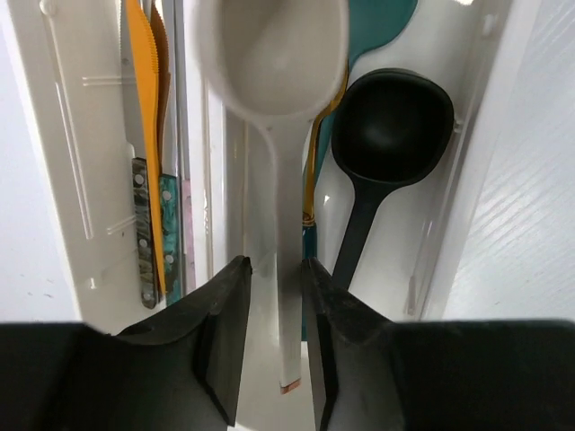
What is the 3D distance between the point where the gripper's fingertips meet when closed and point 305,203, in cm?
4.3

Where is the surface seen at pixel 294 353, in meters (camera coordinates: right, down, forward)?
(0.002, 0.060, 0.160)

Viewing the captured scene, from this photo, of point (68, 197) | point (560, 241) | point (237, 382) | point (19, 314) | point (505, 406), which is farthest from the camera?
point (19, 314)

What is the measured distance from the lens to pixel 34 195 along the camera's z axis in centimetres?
27.5

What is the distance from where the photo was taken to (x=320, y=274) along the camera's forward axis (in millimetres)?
114

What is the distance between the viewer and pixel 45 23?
156 millimetres

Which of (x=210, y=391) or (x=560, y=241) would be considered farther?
(x=560, y=241)

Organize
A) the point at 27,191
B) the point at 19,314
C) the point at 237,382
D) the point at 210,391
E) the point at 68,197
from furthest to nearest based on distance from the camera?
the point at 19,314 → the point at 27,191 → the point at 68,197 → the point at 237,382 → the point at 210,391

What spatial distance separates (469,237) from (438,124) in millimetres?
69

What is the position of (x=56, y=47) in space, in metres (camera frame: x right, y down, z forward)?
(-0.109, -0.081, 0.162)

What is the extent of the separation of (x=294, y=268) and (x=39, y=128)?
13.6 centimetres

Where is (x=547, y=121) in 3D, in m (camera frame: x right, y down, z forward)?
(0.107, -0.041, 0.144)

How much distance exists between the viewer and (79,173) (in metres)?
0.188

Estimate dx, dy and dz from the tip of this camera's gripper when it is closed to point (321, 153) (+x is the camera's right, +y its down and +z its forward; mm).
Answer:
(21, -49, 23)

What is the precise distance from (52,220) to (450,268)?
192mm

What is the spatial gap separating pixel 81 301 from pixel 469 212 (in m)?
0.213

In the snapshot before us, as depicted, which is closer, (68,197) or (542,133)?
(542,133)

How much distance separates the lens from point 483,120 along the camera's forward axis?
101mm

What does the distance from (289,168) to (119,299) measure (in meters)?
0.178

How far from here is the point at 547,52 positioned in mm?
136

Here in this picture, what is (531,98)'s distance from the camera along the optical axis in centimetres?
14.3

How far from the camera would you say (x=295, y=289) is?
14.7 cm

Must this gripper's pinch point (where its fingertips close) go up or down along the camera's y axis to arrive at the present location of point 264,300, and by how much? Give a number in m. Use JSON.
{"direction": "down", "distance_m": 0.033}

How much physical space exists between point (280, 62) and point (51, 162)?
129 millimetres

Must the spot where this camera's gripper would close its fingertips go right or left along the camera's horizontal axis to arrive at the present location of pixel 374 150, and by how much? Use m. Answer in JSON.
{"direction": "right", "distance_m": 0.041}

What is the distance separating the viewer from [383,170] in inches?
5.82
